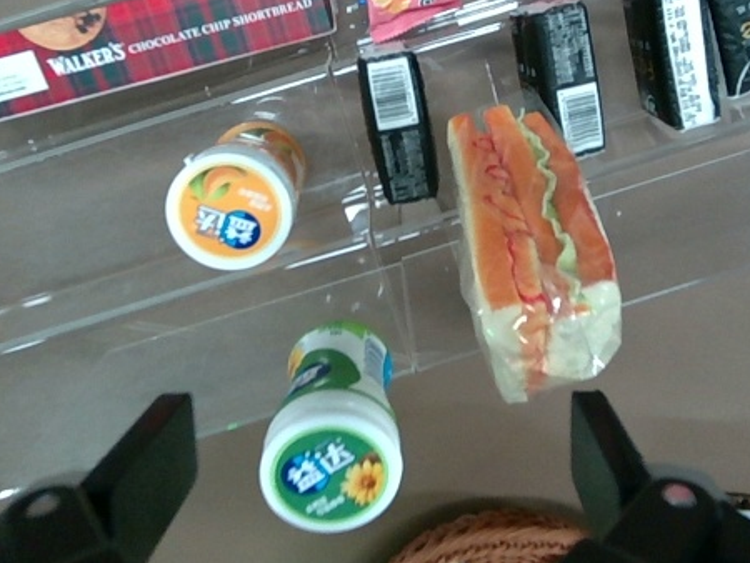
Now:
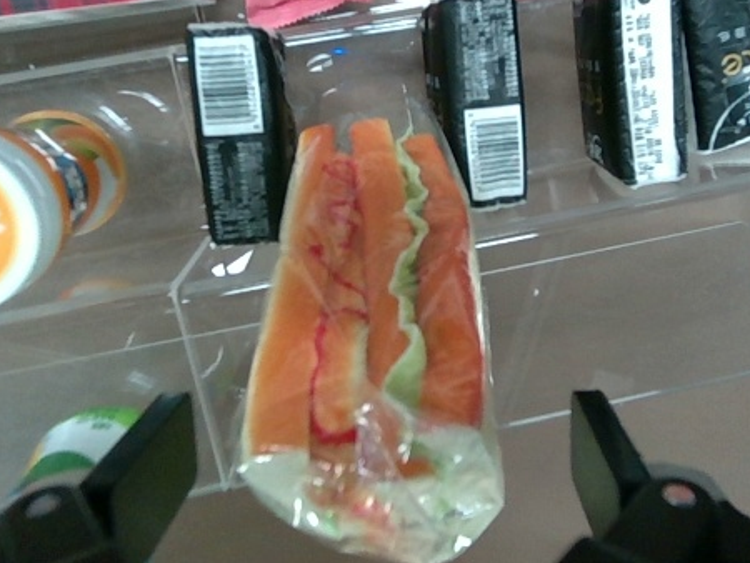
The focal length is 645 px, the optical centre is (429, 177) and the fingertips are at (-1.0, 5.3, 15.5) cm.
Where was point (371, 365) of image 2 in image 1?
[543, 259]
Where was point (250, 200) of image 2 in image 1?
[414, 171]
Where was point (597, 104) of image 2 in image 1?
[649, 72]
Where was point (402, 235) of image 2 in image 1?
[540, 183]
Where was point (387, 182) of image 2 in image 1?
[520, 149]
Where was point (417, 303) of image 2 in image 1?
[561, 222]
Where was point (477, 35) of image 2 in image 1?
[561, 37]
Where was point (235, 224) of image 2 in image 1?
[405, 188]
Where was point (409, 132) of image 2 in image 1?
[523, 112]
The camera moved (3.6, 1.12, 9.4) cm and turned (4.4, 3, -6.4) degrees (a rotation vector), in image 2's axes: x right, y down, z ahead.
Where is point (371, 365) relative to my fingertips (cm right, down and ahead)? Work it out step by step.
Same point in image 1: (543, 259)
Lens distortion: small
With the camera's turn undone = (543, 259) rotated by (-4.4, -3, 6.4) degrees = (497, 319)
Parallax in x = 497 - 371 = 126 px
Pixels from centre = 497 - 429 = 68 px
Depth = (focal length · move right - pixels from centre · move ahead) / parallax = (645 · 3.6 - 68 · 9.4) / 126 = (2322 - 639.2) / 126 = 1682.8 / 126 = 13.4 cm
Right of the camera = (x - centre x) · depth / focal length = (371 - 429) · 13.4 / 645 = -1.2 cm
Down from the camera = (y - centre y) · depth / focal length = (365 - 177) · 13.4 / 645 = 3.9 cm
Offset = (right, down, depth) - fingertips = (-1.2, 3.9, 13.4) - (-1.0, 5.3, 15.5) = (-0.2, -1.4, -2.1) cm
Is that point where the fingertips would close? maybe
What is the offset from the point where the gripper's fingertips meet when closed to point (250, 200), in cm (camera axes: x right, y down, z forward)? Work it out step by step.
Same point in image 1: (414, 171)
Lens distortion: small
With the camera's turn undone = (414, 171) rotated by (-4.4, -3, 6.4) degrees = (378, 217)
Parallax in x = 378 - 250 = 128 px
Pixels from centre = 378 - 429 = -51 px
Depth = (focal length · move right - pixels from centre · move ahead) / parallax = (645 · 3.6 - (-51) · 9.4) / 128 = (2322 - (-479.4)) / 128 = 2801.4 / 128 = 21.9 cm
Right of the camera = (x - centre x) · depth / focal length = (250 - 429) · 21.9 / 645 = -6.1 cm
Down from the camera = (y - centre y) · depth / focal length = (200 - 177) · 21.9 / 645 = 0.8 cm
Offset = (right, down, depth) - fingertips = (-6.1, 0.8, 21.9) - (-1.0, 5.3, 15.5) = (-5.1, -4.5, 6.4) cm
Is that point where the fingertips would close? no
